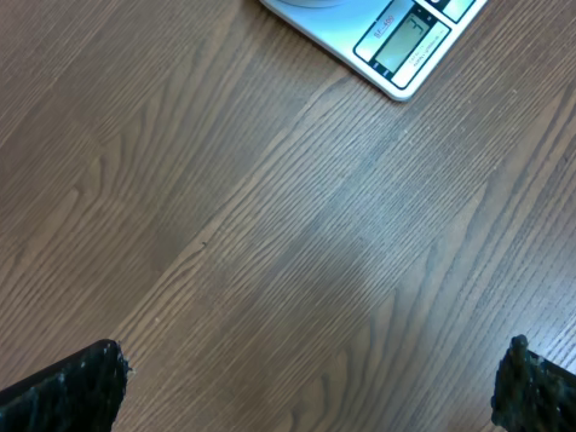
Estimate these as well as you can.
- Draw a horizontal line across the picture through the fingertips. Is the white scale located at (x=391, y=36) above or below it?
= Above
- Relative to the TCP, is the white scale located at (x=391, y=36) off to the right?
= Yes
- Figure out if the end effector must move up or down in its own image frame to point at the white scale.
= up
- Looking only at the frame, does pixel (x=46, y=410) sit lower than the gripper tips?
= Yes
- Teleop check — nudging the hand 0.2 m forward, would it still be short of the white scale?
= Yes
